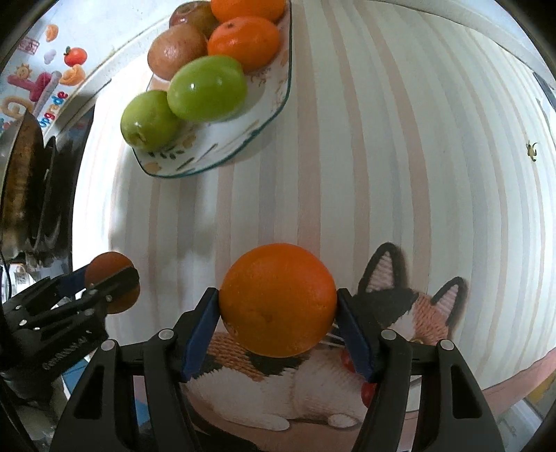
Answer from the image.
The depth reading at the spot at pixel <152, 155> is 0.158 m.
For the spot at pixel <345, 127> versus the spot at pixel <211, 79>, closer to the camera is the spot at pixel <211, 79>.
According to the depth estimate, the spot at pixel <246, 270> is 0.099 m from the camera.
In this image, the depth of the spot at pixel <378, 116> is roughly 0.132 m.
